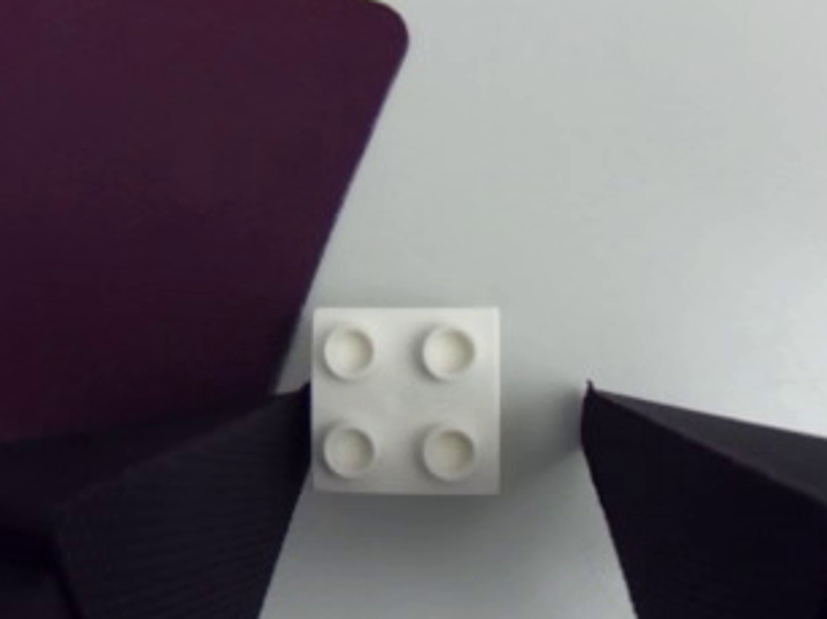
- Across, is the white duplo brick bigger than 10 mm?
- yes
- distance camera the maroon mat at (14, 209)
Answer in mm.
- 127 mm
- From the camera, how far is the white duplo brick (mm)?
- 99 mm
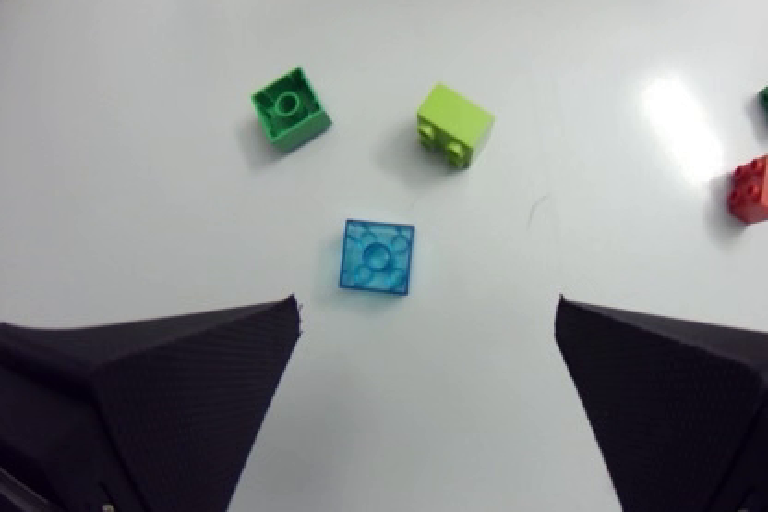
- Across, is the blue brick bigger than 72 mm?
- no
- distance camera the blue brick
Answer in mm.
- 186 mm
